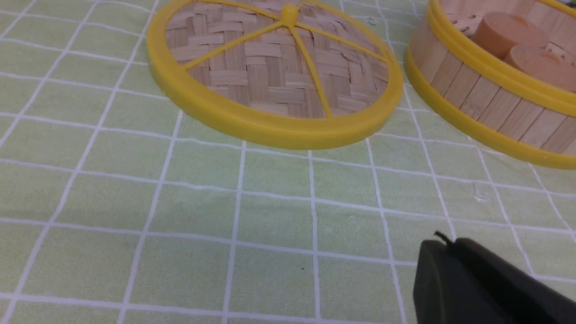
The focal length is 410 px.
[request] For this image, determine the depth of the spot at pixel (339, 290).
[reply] 8.7 inches
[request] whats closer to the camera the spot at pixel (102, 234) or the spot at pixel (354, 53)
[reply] the spot at pixel (102, 234)
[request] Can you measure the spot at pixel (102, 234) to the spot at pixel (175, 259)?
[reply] 1.6 inches
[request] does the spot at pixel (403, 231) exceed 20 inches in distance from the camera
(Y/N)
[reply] N
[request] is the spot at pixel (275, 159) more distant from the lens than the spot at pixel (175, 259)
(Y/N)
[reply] Y
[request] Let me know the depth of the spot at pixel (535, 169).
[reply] 13.5 inches
